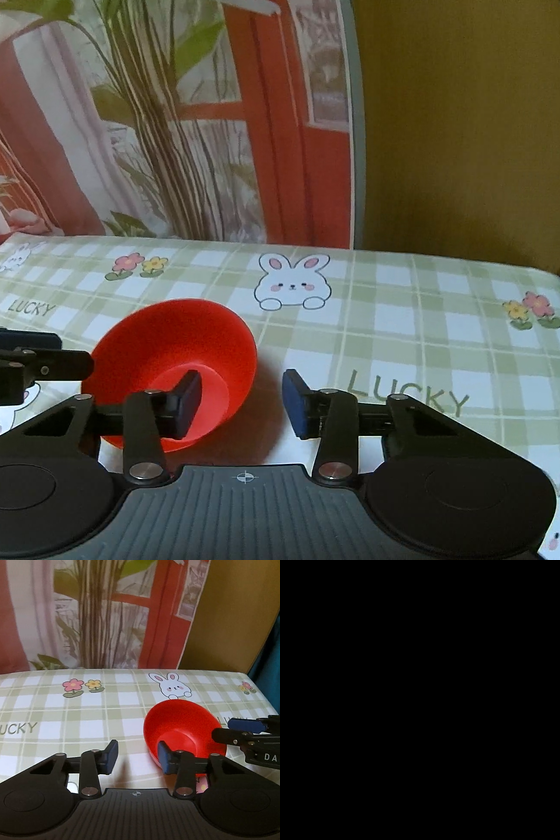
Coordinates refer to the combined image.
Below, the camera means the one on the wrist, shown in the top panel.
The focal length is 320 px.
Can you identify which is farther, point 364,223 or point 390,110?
point 364,223

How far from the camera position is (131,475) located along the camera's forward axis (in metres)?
0.049

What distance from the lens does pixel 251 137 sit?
0.325 m

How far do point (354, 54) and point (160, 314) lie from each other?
297 mm

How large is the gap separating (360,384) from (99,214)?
463 mm

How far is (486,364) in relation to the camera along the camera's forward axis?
220 millimetres

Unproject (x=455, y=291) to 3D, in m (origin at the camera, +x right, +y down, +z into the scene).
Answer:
(0.177, 0.009, 0.290)

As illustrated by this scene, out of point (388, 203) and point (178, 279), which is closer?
point (178, 279)

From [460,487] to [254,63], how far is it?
340 millimetres

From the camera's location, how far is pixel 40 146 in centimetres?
36.1

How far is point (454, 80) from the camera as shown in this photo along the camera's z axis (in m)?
0.262

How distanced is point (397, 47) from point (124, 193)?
1.338 feet

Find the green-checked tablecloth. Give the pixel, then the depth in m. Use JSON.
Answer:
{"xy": [407, 310], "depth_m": 0.275}

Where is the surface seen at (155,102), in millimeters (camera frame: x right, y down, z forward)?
(-135, -207, 309)

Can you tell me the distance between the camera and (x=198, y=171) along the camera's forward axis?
0.373 m

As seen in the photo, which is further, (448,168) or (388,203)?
(388,203)

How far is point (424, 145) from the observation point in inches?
12.77

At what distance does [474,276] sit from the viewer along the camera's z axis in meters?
0.307
